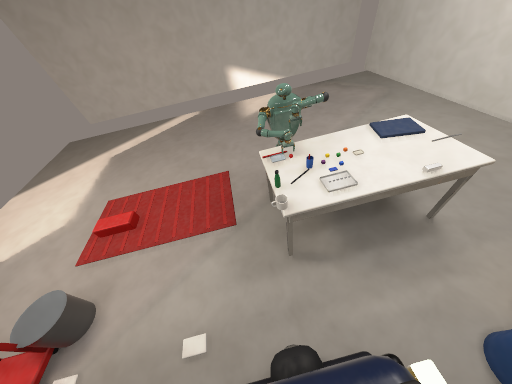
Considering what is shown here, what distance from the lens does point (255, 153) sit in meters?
3.550

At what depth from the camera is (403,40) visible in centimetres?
437.8

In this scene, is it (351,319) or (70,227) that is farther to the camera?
(70,227)

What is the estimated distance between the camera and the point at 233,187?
2.987m

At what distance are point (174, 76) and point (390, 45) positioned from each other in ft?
20.343

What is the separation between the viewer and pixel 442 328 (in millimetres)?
1469

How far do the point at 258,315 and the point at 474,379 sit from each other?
157.6cm

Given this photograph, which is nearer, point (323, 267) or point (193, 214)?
point (323, 267)

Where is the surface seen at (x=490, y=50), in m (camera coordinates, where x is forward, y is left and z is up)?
(3.035, -3.913, 2.361)

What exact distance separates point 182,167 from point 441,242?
394.5 cm

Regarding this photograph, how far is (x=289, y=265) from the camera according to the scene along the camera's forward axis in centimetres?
199.5

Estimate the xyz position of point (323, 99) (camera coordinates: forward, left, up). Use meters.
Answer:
(1.745, -0.648, 0.888)

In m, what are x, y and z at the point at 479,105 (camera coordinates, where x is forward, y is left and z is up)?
(3.338, -4.103, 1.588)

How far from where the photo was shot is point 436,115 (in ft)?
11.403

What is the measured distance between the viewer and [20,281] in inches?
94.19

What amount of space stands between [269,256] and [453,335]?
62.92 inches

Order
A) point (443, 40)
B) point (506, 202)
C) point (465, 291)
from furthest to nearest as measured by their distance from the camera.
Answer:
1. point (443, 40)
2. point (506, 202)
3. point (465, 291)

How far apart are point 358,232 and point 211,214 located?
6.299 ft

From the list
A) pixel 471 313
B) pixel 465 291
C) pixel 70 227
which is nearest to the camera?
pixel 471 313

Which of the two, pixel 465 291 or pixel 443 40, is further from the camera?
pixel 443 40

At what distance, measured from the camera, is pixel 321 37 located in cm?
585.3

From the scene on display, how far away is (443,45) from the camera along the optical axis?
3639 millimetres

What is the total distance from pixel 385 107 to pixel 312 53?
143.73 inches
